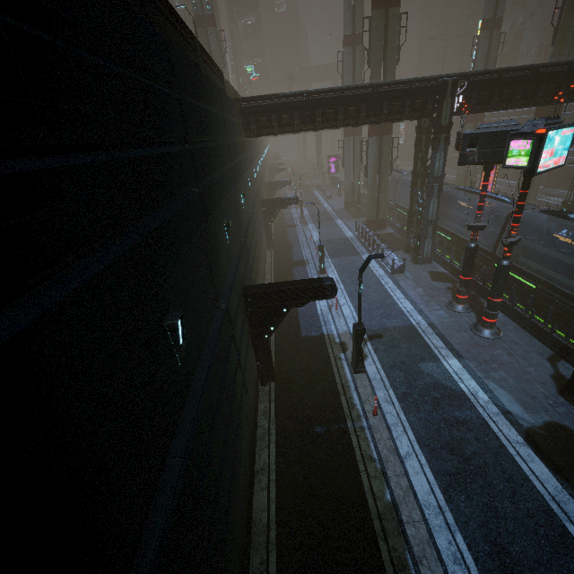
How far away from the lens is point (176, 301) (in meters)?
5.08

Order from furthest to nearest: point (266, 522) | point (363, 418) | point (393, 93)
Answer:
point (393, 93)
point (363, 418)
point (266, 522)

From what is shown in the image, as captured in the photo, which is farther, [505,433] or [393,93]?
[393,93]

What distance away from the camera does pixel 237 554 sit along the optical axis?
7156 millimetres

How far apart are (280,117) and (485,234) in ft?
55.5

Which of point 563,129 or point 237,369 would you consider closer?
point 237,369

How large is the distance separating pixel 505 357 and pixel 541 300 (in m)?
4.73

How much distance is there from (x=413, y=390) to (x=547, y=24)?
79259mm

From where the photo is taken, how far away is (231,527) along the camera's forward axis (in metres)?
6.21

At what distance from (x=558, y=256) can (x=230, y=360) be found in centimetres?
1670

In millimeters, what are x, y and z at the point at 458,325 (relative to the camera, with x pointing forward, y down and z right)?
(15617, 2074, 9346)

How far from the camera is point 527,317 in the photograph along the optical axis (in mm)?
14484

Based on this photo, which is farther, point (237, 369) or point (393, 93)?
point (393, 93)

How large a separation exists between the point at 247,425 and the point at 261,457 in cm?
128

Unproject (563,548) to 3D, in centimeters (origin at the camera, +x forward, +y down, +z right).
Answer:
(734, 668, 707)

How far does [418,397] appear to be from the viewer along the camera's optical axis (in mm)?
11773

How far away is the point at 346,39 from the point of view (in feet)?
104

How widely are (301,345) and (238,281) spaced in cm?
660

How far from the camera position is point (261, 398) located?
12.5 meters

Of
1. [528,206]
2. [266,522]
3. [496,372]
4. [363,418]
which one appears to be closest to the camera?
[266,522]

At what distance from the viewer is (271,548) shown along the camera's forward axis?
7930 millimetres

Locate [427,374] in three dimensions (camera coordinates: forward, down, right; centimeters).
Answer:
(1280, 390, 626)

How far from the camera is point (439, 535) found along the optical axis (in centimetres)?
782
